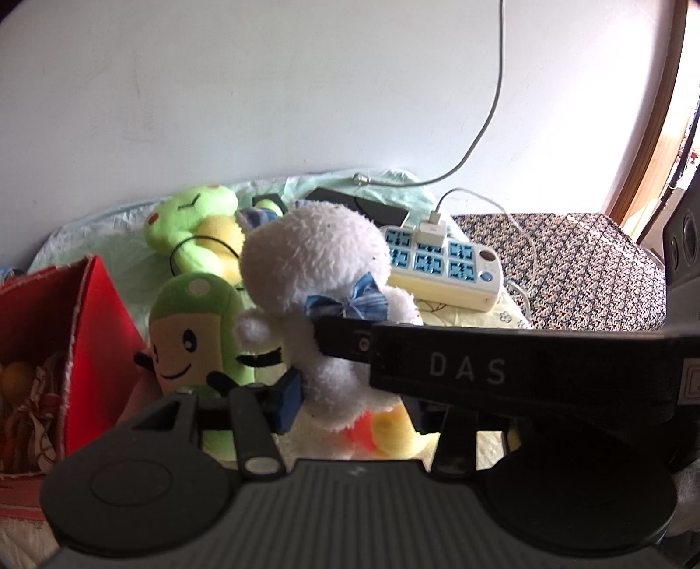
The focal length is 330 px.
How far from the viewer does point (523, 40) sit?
1.519 ft

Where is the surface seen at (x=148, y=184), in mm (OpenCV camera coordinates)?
(-383, -193, 476)

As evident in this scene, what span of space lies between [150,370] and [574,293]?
0.744 meters

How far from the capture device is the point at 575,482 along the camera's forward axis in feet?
0.154

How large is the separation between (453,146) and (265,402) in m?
0.664

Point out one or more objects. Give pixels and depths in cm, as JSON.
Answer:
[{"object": "white plush", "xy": [315, 263], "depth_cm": 15.1}, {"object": "red cardboard box", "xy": [96, 315], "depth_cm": 19.1}, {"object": "green frog plush", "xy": [193, 223], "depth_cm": 35.1}, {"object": "green-capped plush", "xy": [193, 333], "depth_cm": 18.1}]

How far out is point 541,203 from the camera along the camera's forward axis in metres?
0.820

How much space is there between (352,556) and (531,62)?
80.3 centimetres

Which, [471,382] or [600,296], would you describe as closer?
[471,382]

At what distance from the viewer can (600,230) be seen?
836mm

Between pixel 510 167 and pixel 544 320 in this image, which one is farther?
pixel 510 167

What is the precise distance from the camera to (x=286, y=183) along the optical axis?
1.706 ft

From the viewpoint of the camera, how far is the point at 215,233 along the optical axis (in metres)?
0.335

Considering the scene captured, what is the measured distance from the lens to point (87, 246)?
396 millimetres

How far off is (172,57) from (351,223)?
0.474 m

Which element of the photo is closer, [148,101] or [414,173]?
[148,101]

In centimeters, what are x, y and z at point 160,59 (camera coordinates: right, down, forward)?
(-31.4, -36.2, 33.8)

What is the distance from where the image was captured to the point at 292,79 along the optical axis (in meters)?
0.446
